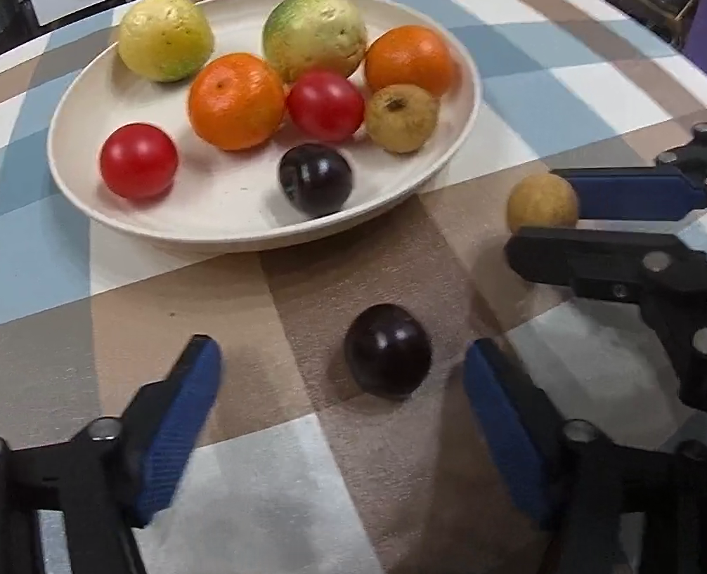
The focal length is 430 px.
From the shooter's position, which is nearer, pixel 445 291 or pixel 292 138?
pixel 445 291

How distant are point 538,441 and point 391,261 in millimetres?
89

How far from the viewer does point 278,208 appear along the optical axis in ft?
0.52

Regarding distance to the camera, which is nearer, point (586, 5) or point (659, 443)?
point (659, 443)

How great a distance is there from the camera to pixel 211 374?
0.11 metres

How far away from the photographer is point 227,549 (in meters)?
0.10

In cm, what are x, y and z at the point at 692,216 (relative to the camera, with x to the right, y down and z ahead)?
(16.9, -2.8, 16.3)

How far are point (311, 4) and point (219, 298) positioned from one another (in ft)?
0.41

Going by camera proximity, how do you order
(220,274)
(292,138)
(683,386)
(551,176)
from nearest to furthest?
(683,386) < (551,176) < (220,274) < (292,138)

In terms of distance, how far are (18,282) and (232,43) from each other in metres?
0.18

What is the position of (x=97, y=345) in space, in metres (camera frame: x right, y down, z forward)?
(-0.088, 0.023, 0.130)

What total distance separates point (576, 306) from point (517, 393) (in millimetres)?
71

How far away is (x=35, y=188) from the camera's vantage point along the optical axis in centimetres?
16.7

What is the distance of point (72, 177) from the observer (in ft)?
0.47

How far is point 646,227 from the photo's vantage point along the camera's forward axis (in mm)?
156

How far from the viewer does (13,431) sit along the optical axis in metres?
0.11

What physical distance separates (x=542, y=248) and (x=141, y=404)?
11.3 centimetres

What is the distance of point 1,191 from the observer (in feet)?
0.55

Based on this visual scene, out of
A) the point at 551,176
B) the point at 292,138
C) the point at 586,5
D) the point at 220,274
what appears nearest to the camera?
the point at 551,176

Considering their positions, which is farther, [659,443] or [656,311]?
[659,443]

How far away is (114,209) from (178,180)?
0.03 metres

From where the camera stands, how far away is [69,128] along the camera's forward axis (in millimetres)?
157

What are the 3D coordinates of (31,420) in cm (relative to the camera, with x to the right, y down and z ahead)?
(-10.8, 5.0, 11.3)
